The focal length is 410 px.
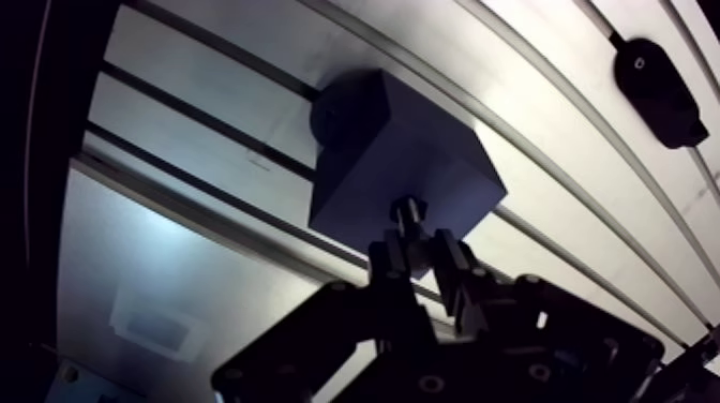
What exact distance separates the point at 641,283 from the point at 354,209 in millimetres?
349

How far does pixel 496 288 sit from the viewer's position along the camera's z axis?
127 mm

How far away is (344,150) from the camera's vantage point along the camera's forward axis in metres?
0.213

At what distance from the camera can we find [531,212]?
0.293 m

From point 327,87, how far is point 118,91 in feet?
0.464

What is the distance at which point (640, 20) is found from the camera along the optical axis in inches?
7.78

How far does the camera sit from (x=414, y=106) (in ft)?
0.682

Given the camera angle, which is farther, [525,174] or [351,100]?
[525,174]

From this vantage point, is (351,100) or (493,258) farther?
(493,258)

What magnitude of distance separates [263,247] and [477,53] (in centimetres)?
20.9

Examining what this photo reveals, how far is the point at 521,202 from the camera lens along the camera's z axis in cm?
28.7

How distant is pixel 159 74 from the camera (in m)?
0.232

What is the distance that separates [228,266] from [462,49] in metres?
0.231

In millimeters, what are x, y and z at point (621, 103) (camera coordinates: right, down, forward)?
(195, -72, 235)

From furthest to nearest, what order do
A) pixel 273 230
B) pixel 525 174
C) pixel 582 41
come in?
pixel 273 230 > pixel 525 174 > pixel 582 41

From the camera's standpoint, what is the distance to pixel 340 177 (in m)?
0.200

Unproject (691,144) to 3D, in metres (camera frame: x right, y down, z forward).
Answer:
(0.267, -0.047, 0.230)

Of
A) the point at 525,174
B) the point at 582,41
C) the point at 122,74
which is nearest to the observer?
the point at 582,41

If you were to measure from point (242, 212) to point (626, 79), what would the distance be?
0.946ft

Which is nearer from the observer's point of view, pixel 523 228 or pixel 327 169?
pixel 327 169

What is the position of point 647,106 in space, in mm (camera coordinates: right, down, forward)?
(211, -69, 223)

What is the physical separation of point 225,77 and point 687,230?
0.440 metres

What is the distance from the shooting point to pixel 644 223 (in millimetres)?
298
